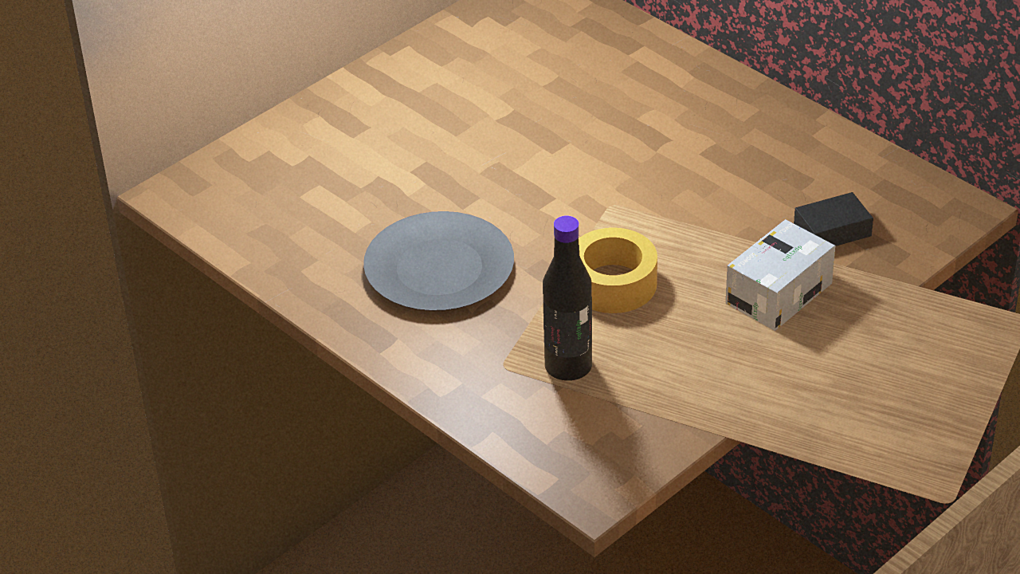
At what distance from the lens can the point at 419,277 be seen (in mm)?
2884

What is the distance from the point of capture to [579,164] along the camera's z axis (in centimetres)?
305.9

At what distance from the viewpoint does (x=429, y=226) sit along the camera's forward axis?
2950mm

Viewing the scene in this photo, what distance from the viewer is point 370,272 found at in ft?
9.44

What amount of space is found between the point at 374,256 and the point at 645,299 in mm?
366

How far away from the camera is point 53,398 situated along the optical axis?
402.7 centimetres

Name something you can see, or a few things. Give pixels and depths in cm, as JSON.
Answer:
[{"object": "box", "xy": [836, 219], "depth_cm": 290.2}, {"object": "bottle", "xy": [567, 306], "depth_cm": 265.2}]

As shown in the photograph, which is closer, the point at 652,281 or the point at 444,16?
the point at 652,281

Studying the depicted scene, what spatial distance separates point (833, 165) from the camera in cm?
304.1

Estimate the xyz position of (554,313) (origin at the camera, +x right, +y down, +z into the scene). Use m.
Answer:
(0.054, 0.033, 2.666)

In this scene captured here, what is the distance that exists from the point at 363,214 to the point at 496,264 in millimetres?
219

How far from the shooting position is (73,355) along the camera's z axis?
161.88 inches

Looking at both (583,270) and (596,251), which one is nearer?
(583,270)

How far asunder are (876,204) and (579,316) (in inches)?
21.14

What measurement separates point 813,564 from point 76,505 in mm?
1278

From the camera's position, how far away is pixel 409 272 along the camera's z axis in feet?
9.49

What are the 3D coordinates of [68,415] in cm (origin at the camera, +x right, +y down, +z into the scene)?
(-80.5, 23.5, 399.1)

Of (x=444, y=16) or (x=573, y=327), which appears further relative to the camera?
(x=444, y=16)
